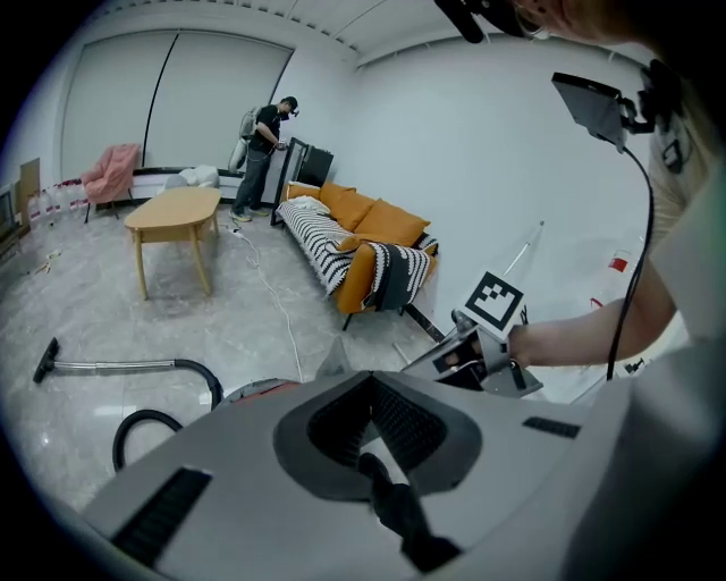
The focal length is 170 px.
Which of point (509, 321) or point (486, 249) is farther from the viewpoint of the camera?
point (486, 249)

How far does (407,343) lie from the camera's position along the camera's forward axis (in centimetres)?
116.1

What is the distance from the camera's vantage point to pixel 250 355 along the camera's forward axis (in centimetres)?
67.9

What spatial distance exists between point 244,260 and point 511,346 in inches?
61.43

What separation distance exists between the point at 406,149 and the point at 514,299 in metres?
1.708

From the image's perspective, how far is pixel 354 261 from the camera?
790 mm

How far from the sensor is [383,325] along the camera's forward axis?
1.226 m

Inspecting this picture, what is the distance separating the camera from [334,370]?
0.422 metres

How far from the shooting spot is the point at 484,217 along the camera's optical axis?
3.041 ft

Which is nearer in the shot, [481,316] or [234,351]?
[481,316]

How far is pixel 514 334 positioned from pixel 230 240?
1923 millimetres

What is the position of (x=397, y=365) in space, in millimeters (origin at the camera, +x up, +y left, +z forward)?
(-453, -186, 967)

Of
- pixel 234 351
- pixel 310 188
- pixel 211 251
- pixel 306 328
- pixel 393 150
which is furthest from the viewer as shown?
pixel 310 188

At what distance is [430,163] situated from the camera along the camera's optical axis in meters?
1.141

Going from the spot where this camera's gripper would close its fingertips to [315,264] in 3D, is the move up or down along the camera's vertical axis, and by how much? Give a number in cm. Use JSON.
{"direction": "up", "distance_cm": 20.7}

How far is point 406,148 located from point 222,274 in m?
1.811

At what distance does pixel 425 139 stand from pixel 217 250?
6.438ft

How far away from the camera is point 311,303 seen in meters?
1.116

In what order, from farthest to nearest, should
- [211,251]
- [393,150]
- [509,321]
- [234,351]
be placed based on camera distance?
[393,150] → [211,251] → [234,351] → [509,321]

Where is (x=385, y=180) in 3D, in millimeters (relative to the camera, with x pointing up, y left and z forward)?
(1057, -182, 1501)

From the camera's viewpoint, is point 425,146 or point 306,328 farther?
point 425,146

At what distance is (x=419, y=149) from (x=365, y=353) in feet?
5.381

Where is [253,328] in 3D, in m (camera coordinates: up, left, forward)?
(-0.202, 0.590, 0.797)

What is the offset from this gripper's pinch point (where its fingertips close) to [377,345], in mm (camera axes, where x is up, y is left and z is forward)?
(-294, -60, 932)

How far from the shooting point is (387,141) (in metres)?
1.410

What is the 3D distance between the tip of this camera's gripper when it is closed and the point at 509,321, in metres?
0.153

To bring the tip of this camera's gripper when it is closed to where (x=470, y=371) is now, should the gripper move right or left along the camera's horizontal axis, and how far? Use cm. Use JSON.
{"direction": "right", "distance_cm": 12.1}
